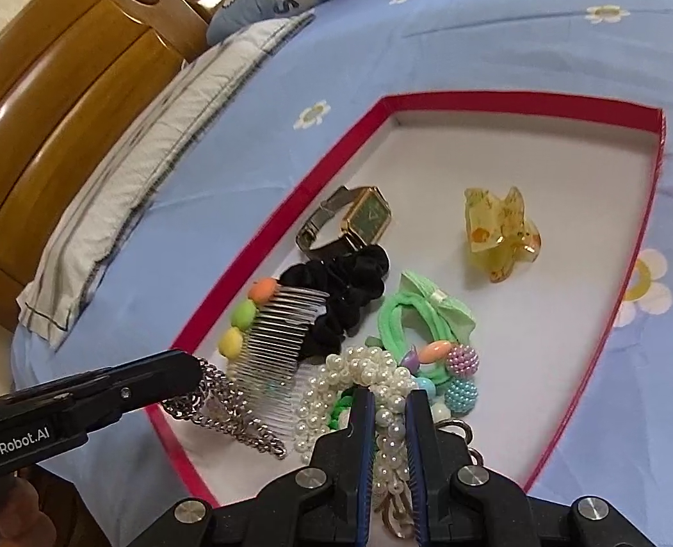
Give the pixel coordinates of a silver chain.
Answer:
[229, 416]

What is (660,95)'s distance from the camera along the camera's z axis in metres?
0.173

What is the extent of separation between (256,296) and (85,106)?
2.988 ft

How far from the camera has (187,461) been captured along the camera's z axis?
185mm

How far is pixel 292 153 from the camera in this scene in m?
0.364

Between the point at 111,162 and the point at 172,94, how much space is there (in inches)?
7.19

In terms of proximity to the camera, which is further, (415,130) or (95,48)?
(95,48)

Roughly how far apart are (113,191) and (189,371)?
48.6 cm

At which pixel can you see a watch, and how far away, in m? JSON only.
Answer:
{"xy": [358, 218], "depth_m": 0.224}

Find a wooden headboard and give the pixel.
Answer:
(25, 95)

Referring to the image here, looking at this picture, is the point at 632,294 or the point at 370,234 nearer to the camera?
the point at 632,294

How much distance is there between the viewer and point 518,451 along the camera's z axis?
12.4 centimetres

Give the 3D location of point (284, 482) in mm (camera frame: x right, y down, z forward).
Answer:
(-12, 45, 76)

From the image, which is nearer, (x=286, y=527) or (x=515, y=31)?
(x=286, y=527)

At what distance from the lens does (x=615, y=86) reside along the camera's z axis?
7.80 inches

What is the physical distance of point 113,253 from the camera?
0.508m

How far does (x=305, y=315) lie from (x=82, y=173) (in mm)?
888

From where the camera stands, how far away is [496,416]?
0.449ft

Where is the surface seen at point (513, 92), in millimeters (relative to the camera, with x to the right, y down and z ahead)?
(107, -116, 212)

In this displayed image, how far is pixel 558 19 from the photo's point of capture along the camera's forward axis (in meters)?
0.276

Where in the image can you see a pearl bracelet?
(390, 377)

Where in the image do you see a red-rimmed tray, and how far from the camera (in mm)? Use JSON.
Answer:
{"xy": [261, 243], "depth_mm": 261}
